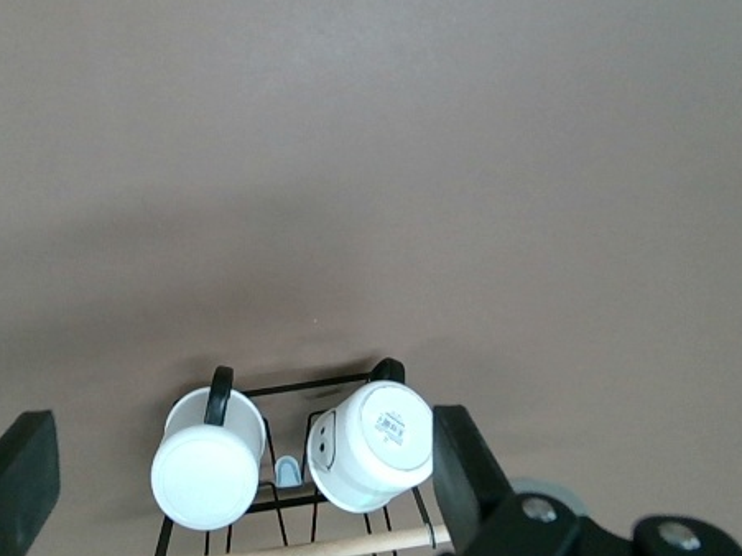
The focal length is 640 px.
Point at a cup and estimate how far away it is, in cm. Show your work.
Position in the image: (209, 454)
Endpoints: (165, 434), (259, 463)
Size in the image = √((259 - 165)² + (463 - 434)²) = 98 px
Physical size ≈ 8.0 cm
Distance = focal length · physical size / size in the image = 640 · 8.0 / 98 = 52.2 cm
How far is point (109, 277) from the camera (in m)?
0.64
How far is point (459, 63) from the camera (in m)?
0.62
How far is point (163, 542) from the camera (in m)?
0.54
